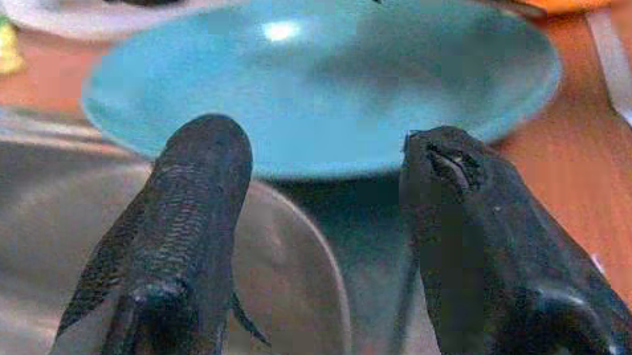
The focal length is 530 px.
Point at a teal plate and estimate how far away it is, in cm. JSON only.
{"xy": [326, 77], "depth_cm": 31.3}
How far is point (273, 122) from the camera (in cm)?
27.3
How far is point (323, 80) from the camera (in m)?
0.312
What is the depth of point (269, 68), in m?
0.333
